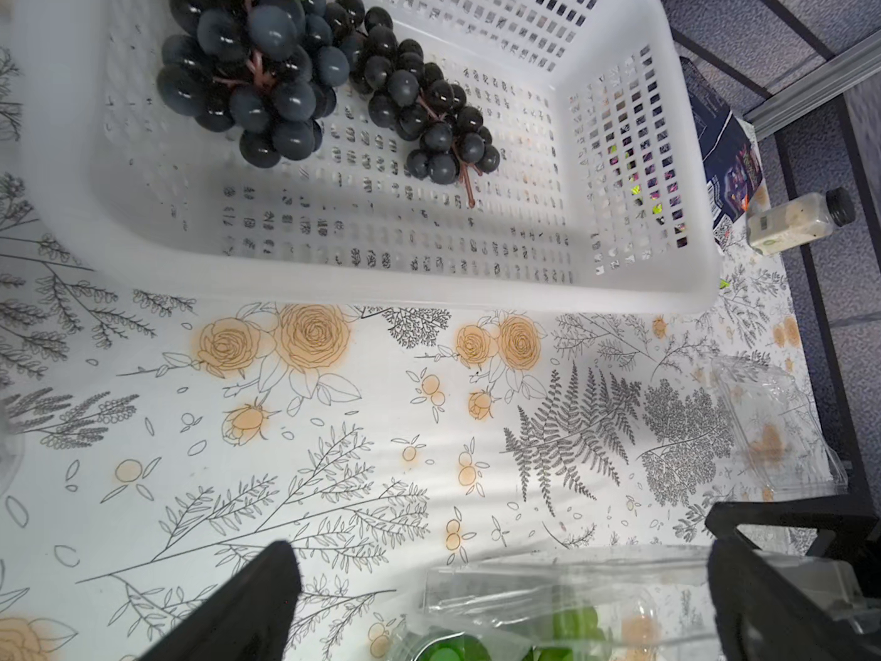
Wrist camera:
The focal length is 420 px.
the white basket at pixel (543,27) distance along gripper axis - 35 cm
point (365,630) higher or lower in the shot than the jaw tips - lower
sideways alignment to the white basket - 4 cm right
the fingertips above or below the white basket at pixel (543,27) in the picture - below
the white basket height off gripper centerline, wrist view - 13 cm up
